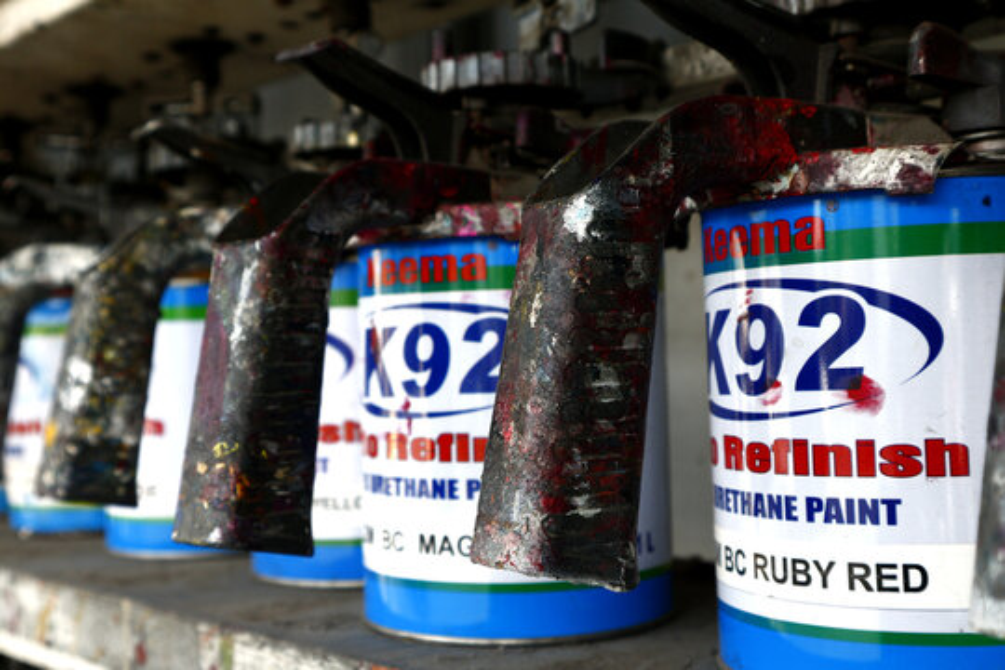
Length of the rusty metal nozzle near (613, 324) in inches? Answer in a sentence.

I'd guess 5.4 in.

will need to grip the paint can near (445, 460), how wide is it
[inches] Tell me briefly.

About 4.2 in, judging by the image.

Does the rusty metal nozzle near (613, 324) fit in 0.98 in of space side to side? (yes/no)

No

